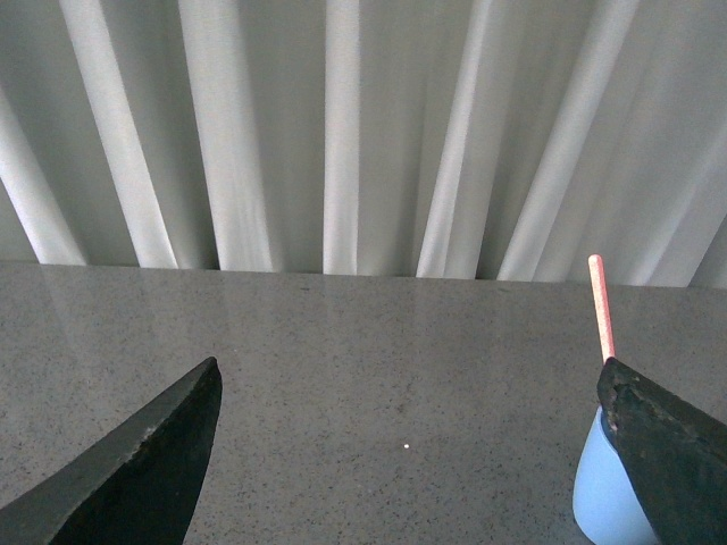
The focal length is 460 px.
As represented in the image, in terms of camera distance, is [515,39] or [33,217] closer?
[515,39]

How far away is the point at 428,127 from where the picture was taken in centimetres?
57.0

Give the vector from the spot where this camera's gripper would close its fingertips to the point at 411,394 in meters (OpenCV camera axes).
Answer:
(0.043, 0.099, 0.372)

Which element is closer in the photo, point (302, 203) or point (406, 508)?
point (406, 508)

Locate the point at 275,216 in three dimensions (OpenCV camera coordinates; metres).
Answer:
(-0.121, -0.087, 0.630)

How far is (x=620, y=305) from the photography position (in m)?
0.62

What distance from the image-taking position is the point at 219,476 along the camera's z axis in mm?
389

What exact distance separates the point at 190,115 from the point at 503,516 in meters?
0.56

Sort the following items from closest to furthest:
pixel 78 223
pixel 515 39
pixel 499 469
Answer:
pixel 499 469, pixel 515 39, pixel 78 223

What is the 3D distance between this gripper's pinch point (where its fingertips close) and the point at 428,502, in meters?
0.32

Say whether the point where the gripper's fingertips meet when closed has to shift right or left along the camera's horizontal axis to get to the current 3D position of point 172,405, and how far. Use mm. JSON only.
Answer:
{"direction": "left", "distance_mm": 43}

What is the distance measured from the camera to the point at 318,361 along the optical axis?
1.690 ft

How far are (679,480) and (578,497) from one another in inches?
12.90

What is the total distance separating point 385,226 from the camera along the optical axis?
2.083ft

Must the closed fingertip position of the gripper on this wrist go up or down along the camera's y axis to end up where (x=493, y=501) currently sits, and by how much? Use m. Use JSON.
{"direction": "down", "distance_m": 0.164}

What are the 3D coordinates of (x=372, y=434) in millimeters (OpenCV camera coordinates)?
(9, 148, 431)

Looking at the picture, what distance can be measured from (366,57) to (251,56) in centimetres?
13.0

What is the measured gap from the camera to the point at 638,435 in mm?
86

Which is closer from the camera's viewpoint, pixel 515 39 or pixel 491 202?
pixel 515 39

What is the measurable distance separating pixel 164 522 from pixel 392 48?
1.718 ft

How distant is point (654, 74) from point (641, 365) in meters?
0.33

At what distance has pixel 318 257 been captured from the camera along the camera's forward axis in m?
0.69

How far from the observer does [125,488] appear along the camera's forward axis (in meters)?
0.07

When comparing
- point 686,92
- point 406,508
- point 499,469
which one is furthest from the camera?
point 686,92

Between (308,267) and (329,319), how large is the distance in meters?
0.14

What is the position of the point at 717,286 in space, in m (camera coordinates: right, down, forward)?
(0.535, 0.011, 0.677)

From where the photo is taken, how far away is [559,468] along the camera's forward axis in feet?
1.33
